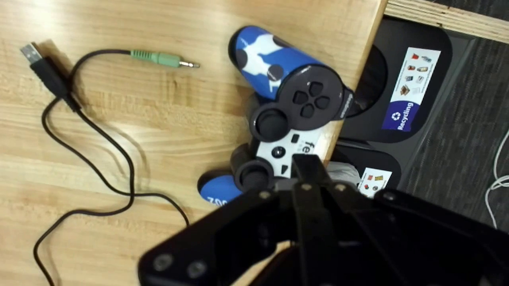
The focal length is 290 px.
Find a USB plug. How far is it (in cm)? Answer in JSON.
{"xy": [49, 75], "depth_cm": 22.1}
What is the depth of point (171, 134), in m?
0.255
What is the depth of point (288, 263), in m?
0.086
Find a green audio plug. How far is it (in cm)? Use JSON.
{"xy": [159, 58], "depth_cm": 21.9}
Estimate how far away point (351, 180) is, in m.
0.738
